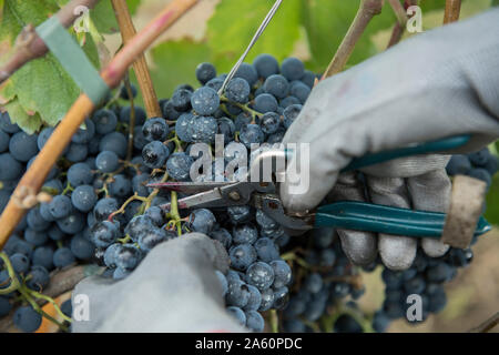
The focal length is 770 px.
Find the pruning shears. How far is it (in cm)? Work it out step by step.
Position in the image: (324, 212)
Endpoints: (148, 185), (484, 219)
Apparent span = √((484 - 148)² + (219 - 185)²) = 338 px
Actual span ≈ 19.5 cm
Depth = focal length × actual span / apparent span = 770 × 19.5 / 338 = 44.4 cm
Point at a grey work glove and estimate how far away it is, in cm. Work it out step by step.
Position in the image: (163, 293)
Endpoints: (74, 320), (225, 271)
Apparent span = √((225 - 74)² + (320 - 271)²) = 159 px
Actual span ≈ 7.9 cm
Depth = focal length × actual span / apparent span = 770 × 7.9 / 159 = 38.3 cm
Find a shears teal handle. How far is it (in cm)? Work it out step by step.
Position in the image: (385, 219)
Endpoints: (316, 212), (489, 230)
Apparent span = √((489 - 316)² + (230 - 212)²) = 174 px
Actual span ≈ 10.0 cm
Depth = focal length × actual span / apparent span = 770 × 10.0 / 174 = 44.3 cm
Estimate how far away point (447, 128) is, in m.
0.390
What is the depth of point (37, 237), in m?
0.531
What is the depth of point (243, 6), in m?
0.656
